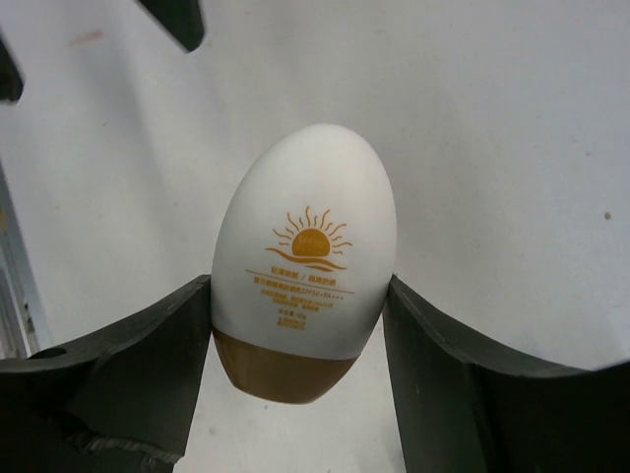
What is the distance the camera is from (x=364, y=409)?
315 millimetres

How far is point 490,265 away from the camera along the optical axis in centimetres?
32.2

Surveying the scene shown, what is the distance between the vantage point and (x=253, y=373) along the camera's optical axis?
13.4cm

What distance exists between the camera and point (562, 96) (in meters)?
0.331

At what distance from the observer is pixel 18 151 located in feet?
1.090

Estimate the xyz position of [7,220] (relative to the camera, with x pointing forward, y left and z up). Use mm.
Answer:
(330, 267, 19)

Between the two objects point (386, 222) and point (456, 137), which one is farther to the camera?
point (456, 137)

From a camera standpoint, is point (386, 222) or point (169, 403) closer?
point (169, 403)

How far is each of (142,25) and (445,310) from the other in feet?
1.189

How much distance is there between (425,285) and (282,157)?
23.4cm

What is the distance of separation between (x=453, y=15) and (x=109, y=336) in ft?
1.227

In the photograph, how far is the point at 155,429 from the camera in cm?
9.2

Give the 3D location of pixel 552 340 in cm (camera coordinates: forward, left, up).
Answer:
(31.8, -19.8, -8.2)

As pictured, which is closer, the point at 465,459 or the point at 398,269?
the point at 465,459

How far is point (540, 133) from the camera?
0.329 meters

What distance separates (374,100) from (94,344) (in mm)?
306

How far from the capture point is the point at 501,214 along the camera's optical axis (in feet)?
1.065
